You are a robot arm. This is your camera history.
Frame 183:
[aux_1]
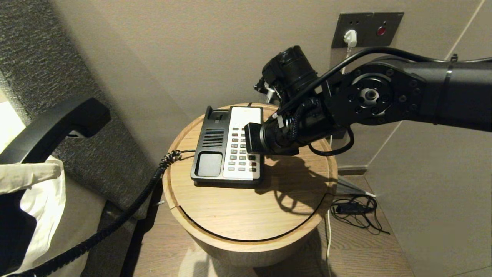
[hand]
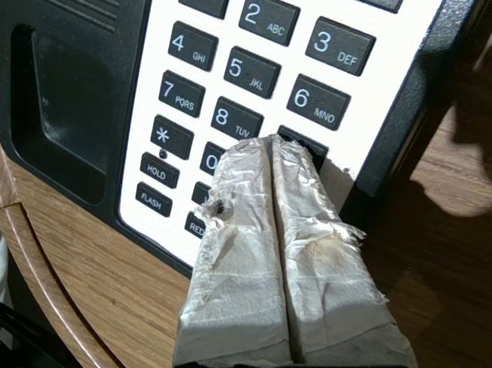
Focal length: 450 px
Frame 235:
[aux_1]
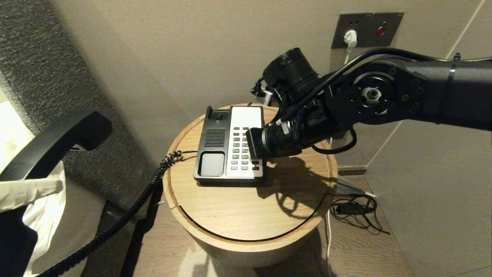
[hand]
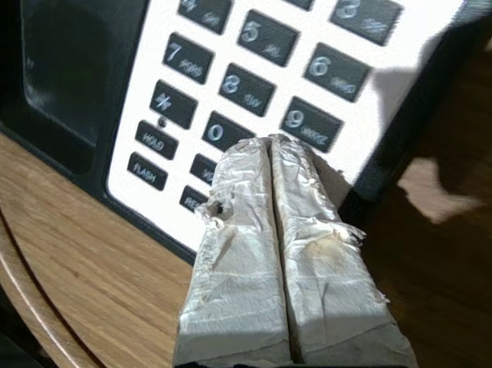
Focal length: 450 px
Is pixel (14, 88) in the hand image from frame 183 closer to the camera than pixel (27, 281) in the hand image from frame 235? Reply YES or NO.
YES

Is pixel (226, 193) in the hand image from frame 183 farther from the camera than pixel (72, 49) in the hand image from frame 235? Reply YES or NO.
NO

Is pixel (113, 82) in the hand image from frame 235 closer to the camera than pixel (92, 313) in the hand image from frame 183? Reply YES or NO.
YES

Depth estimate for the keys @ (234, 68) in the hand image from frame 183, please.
12.6 centimetres

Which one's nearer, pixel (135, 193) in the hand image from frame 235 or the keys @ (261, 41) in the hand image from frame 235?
the keys @ (261, 41) in the hand image from frame 235

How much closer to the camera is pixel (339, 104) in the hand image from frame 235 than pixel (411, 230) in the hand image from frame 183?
3.3 centimetres

